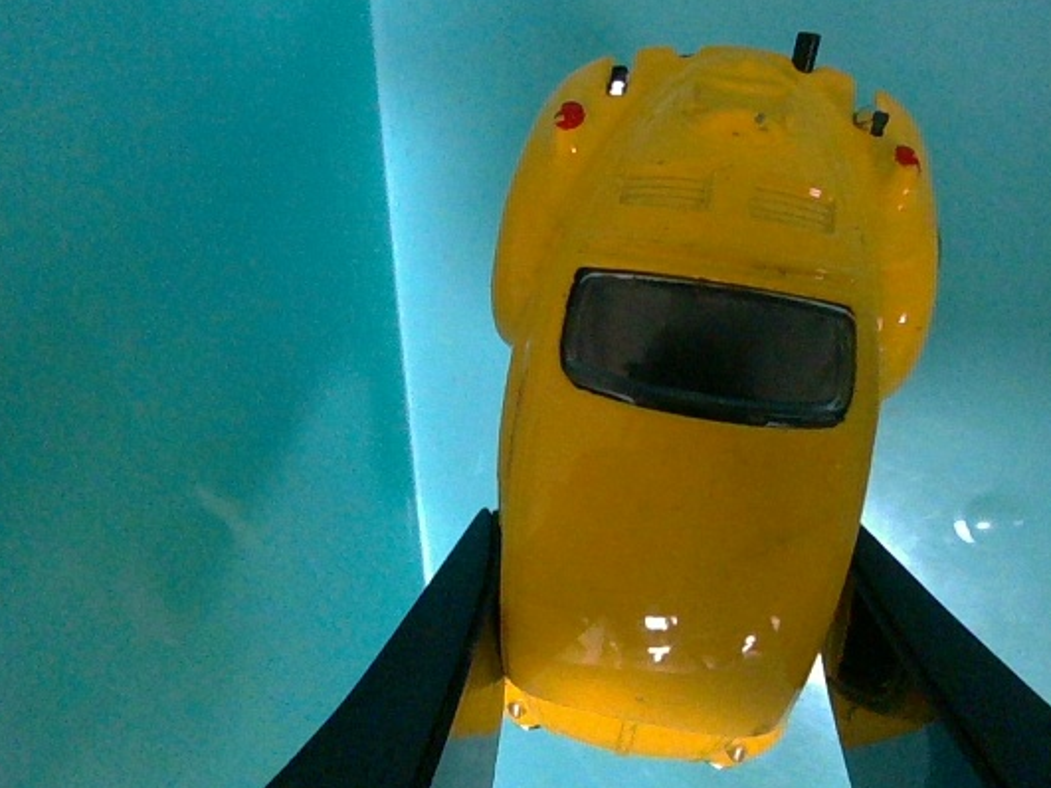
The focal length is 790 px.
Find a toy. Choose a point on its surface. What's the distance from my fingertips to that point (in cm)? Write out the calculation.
Where the fingertips would meet: at (642, 516), depth: about 10.2 cm
Toy: at (717, 260), depth: about 7.3 cm
Ahead = object depth - fingertip depth = 7.3 - 10.2 = -2.9 cm
Right of the fingertips: about 0.4 cm
Down from the fingertips: about -3.0 cm
Straight-line distance = sqrt(ahead^2 + right^2 + down^2) = sqrt((-2.9)^2 + 0.4^2 + (-3.0)^2) = 4.2 cm
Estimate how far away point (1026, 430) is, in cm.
12.9
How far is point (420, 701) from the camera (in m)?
0.066
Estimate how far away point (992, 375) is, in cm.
12.8
